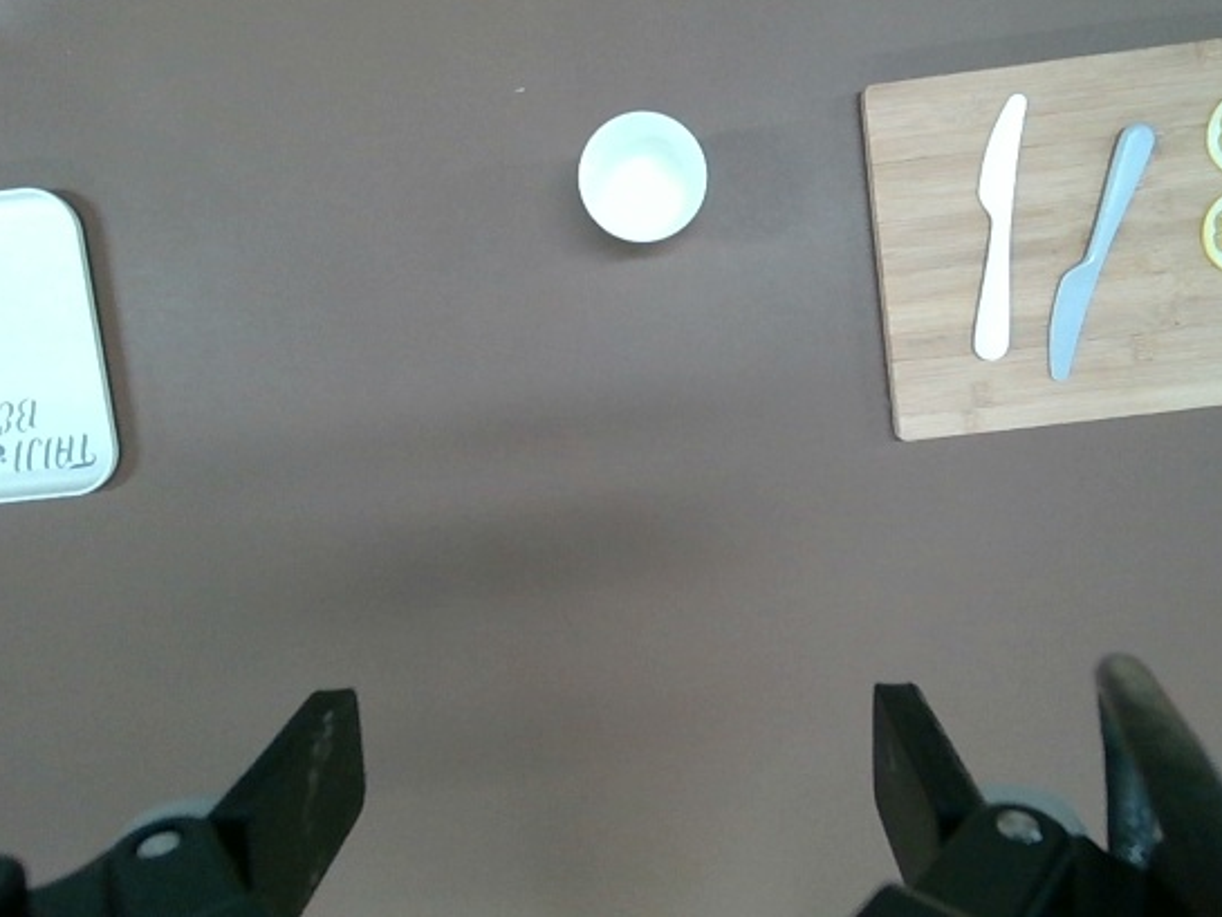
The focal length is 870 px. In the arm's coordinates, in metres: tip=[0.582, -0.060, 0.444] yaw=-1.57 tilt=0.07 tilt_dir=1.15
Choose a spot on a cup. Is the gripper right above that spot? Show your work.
Cup: at (640, 167)
Spot straight below the gripper: (695, 412)
Gap right in the image ≈ -0.032 m
Gap up in the image ≈ 0.164 m
Image right, in the arm's axes = (cos(yaw), sin(yaw)) = (cos(-1.57), sin(-1.57)) = (0.001, -1.000)
Image up, in the arm's axes = (-sin(yaw), cos(yaw)) = (1.000, 0.001)
Move = gap right × image right + gap up × image up = -0.032 × (0.001, -1.000) + 0.164 × (1.000, 0.001) = (0.164, 0.032) m
New position = tip + move = (0.582, -0.060) + (0.164, 0.032) = (0.746, -0.028) m
Length of the move = √(0.164² + 0.032²) = 0.167 m
Lined up (within 0.02 m)? 0.167 ≥ 0.02, so no
